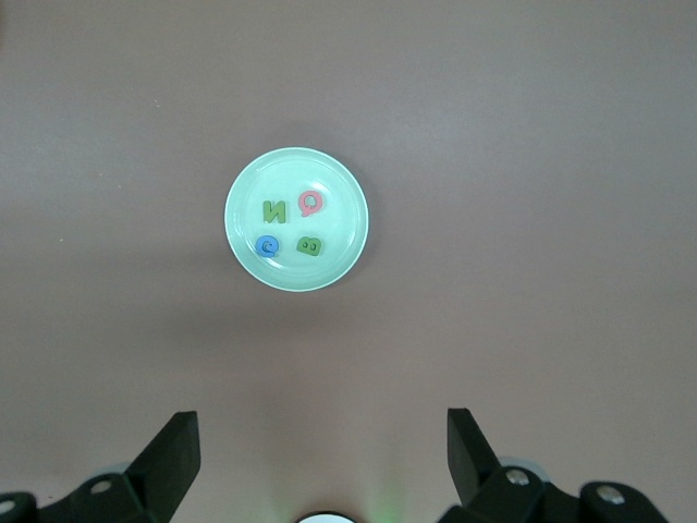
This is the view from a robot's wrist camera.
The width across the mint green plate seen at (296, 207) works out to 7.8 in.
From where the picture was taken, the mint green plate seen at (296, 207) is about 23.5 in away.
